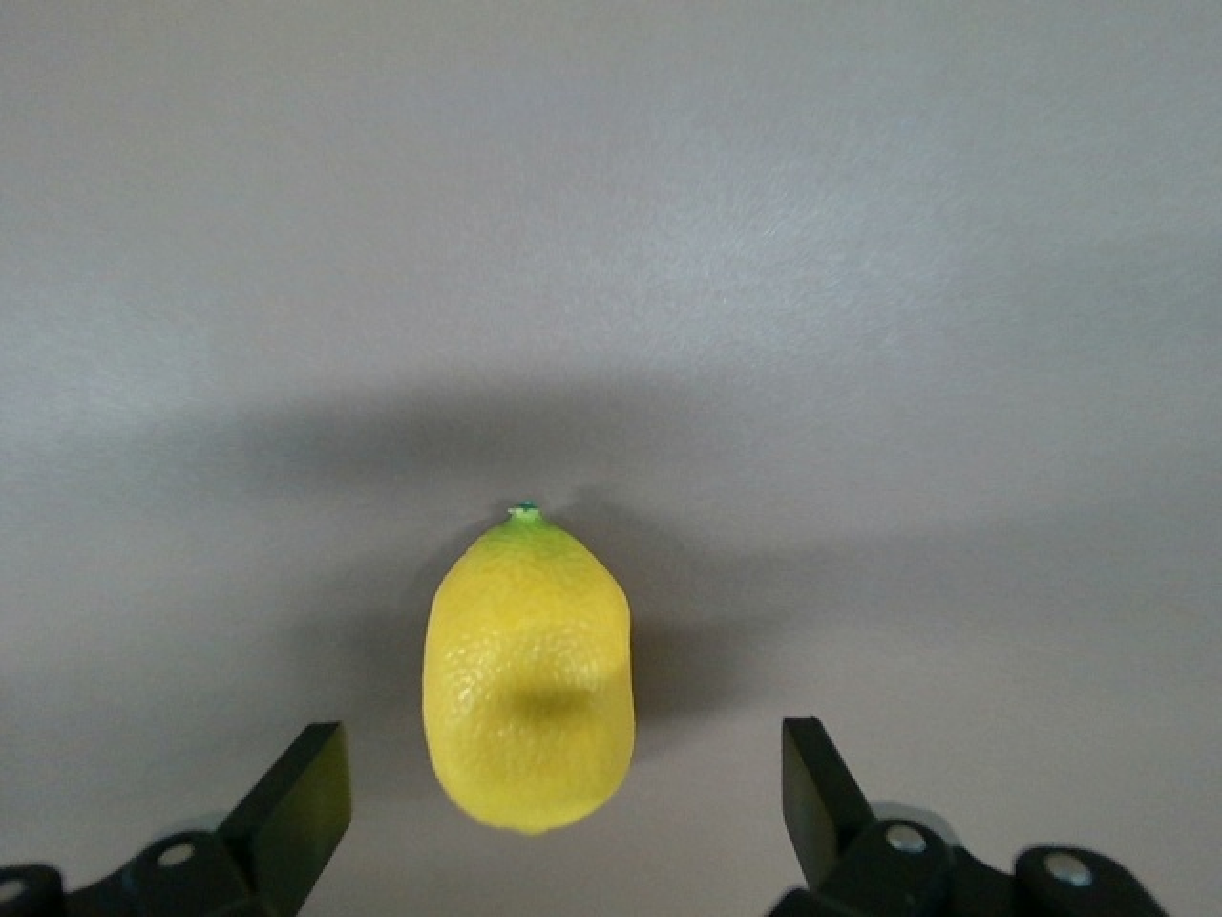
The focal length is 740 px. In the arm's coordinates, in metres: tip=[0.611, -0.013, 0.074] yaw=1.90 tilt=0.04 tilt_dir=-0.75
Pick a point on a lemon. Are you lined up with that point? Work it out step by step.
Lemon: at (529, 671)
Spot straight below the gripper: (576, 678)
Gap right in the image: about -0.012 m
Gap up in the image: about 0.002 m
Image right, in the arm's axes = (cos(yaw), sin(yaw)) = (cos(1.90), sin(1.90)) = (-0.323, 0.946)
Image up, in the arm's axes = (-sin(yaw), cos(yaw)) = (-0.946, -0.323)
Move = gap right * image right + gap up * image up = -0.012 * (-0.323, 0.946) + 0.002 * (-0.946, -0.323) = (0.002, -0.012) m
New position = tip + move = (0.611, -0.013) + (0.002, -0.012) = (0.613, -0.025) m
Length of the move = sqrt(0.002^2 + (-0.012)^2) = 0.012 m
Lined up (within 0.02 m)? 0.012 < 0.02, so yes
